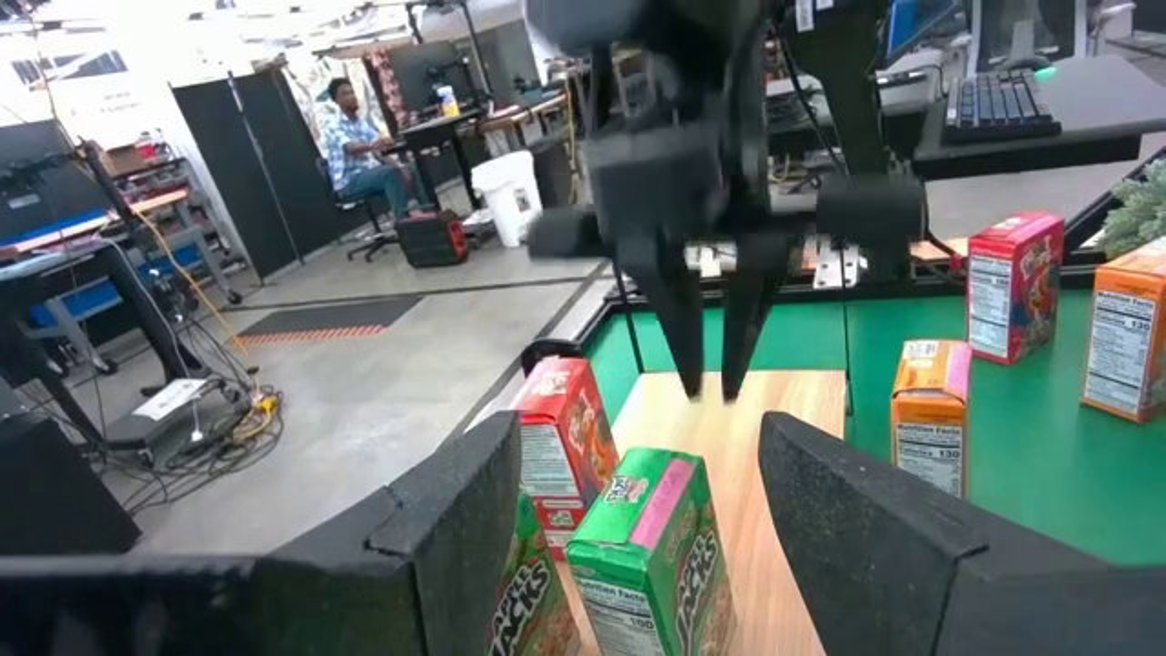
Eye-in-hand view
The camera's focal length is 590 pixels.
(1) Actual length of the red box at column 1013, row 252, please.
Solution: 13.2 centimeters
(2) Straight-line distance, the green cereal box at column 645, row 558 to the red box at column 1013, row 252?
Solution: 46.3 centimeters
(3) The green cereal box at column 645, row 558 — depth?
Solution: 23.2 centimeters
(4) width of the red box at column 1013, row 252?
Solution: 8.2 centimeters
